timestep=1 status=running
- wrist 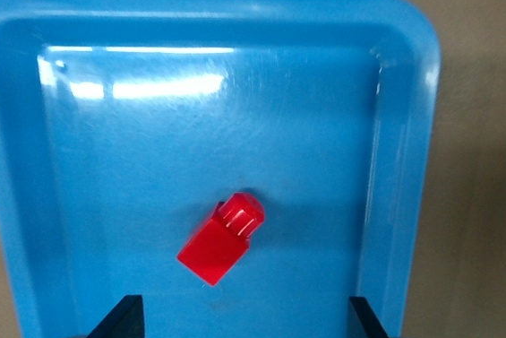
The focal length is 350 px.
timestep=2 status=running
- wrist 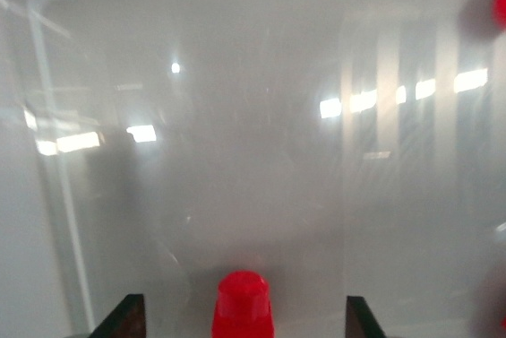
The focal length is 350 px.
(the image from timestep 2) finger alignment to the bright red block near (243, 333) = 0.1 in left, 0.4 in down.
